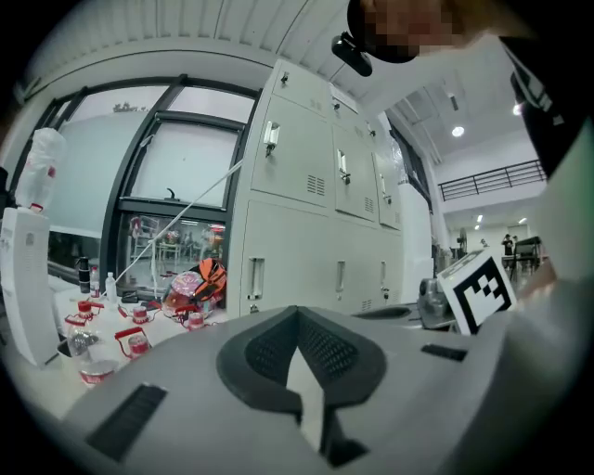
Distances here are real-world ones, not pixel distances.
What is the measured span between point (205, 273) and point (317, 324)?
782mm

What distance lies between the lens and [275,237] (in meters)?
0.374

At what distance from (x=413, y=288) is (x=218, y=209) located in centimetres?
139.9

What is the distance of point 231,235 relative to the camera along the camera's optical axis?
0.326m

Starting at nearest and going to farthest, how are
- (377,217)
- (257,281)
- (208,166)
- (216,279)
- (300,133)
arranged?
1. (257,281)
2. (300,133)
3. (377,217)
4. (216,279)
5. (208,166)

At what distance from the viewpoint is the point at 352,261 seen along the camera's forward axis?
502mm

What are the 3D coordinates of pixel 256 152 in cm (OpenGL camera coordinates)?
(-11.4, 24.5, -36.9)

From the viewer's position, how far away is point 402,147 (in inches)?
131.97

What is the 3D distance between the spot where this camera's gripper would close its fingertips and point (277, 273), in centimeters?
26.9

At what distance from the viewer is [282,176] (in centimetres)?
40.1

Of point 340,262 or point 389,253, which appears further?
point 389,253

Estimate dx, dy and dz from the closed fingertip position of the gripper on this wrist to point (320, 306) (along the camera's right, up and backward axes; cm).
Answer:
(7.3, -17.5, -31.1)

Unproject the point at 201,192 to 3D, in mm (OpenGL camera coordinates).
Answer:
(-702, 327, -917)

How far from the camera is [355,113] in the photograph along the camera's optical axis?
0.667 metres

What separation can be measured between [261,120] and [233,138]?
36.54 inches

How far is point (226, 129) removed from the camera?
1.007m

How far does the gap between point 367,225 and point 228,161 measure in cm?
112.7

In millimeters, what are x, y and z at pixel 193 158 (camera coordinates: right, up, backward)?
(-812, 622, -890)

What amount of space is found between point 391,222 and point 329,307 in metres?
0.552

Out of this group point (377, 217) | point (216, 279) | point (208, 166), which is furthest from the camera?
point (208, 166)

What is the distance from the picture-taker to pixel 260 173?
0.370 meters

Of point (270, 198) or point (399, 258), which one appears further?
point (399, 258)

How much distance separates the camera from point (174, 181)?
0.827 meters

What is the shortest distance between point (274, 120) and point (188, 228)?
0.906 m

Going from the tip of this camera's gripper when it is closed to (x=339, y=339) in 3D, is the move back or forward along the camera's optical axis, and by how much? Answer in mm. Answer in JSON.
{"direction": "back", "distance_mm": 48}

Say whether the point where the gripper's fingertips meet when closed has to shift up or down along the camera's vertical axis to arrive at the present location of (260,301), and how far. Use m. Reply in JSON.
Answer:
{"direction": "down", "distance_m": 0.116}

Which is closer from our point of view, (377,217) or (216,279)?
(377,217)
